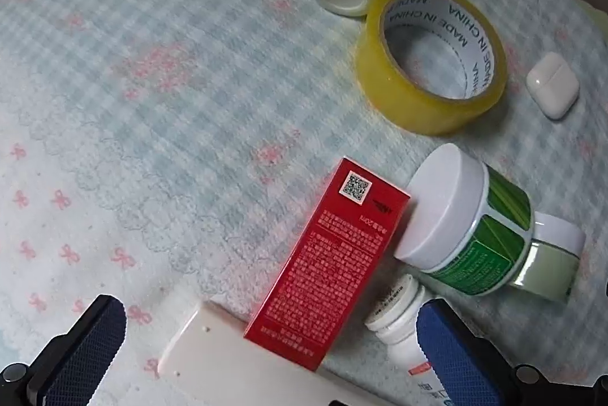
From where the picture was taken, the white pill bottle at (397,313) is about 17.9 centimetres away.
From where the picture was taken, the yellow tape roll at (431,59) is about 22.4 centimetres away.
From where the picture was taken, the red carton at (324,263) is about 16.6 centimetres away.
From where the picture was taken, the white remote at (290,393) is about 19.5 centimetres away.
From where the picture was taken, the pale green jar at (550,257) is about 14.3 centimetres away.
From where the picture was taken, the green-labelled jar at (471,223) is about 14.6 centimetres away.
